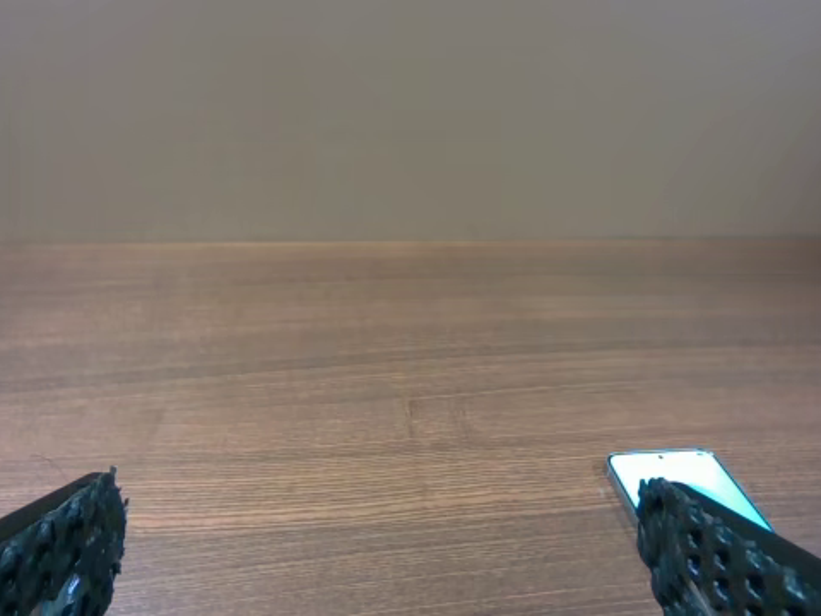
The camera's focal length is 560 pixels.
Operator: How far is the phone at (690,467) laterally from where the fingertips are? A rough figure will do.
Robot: 0.18m to the right.
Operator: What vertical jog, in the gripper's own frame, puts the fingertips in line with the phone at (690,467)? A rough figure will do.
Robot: 0.16m down.
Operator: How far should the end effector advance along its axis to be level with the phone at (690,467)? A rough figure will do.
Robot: Roughly 0.19m.
